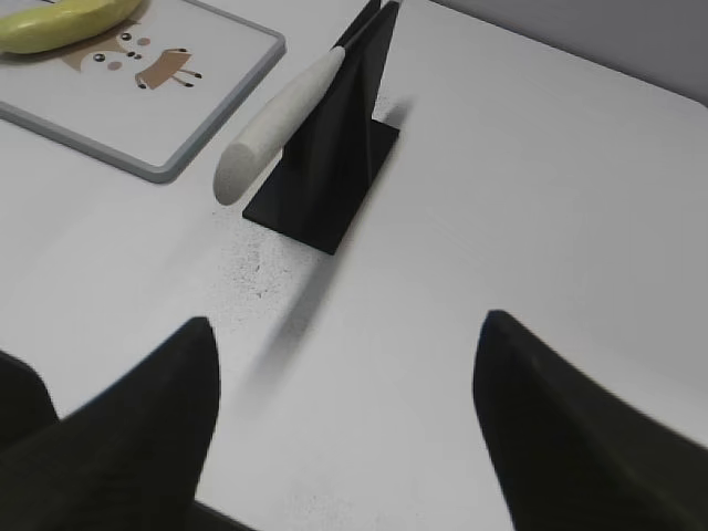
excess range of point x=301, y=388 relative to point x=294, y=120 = 0.060 m
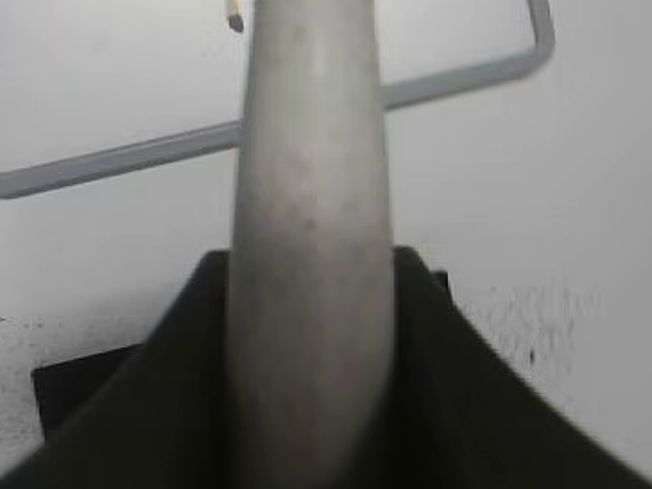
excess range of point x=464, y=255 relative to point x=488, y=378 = 0.249 m
